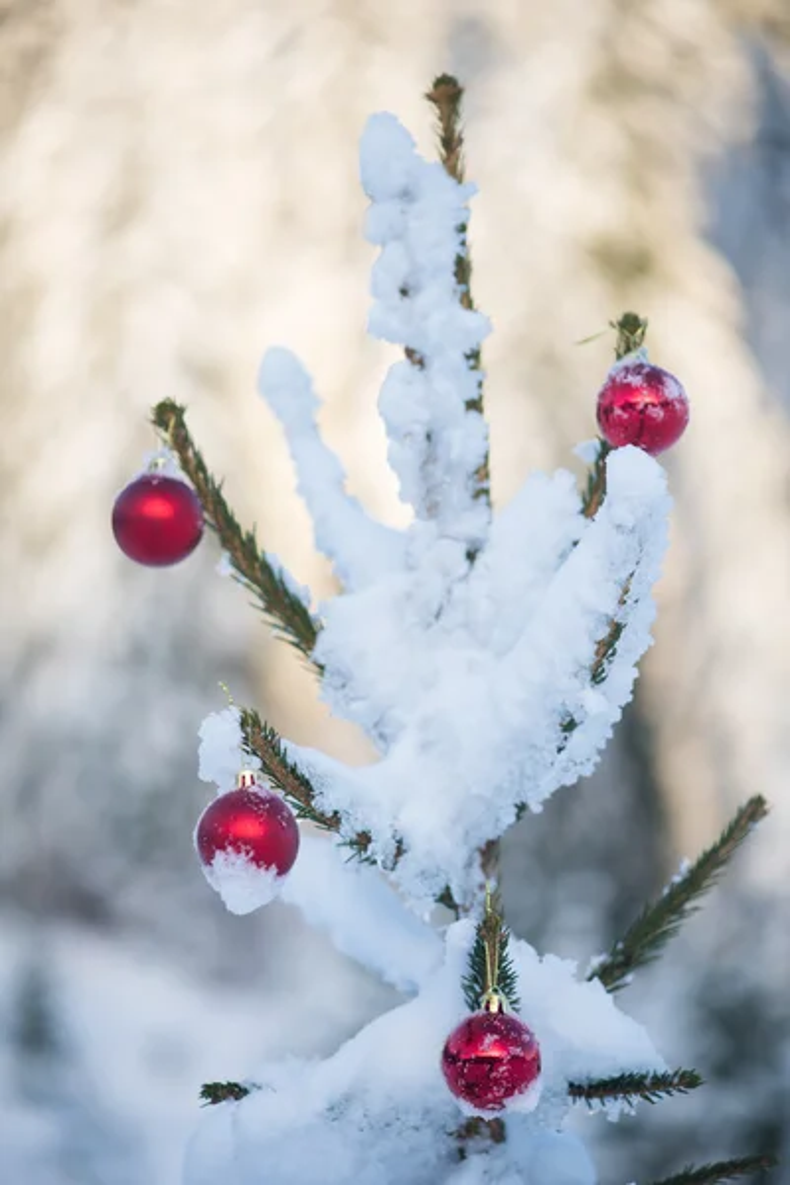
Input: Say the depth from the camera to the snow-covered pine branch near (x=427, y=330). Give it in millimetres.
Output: 1140mm.
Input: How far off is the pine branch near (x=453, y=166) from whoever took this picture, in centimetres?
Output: 117.0cm.
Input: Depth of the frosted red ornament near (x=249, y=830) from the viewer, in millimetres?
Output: 1026mm.
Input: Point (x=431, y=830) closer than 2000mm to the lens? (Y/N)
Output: Y.
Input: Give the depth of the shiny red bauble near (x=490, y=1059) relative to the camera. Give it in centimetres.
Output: 100.1cm.
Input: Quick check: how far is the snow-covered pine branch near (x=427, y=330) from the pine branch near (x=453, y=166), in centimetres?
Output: 11.9cm.
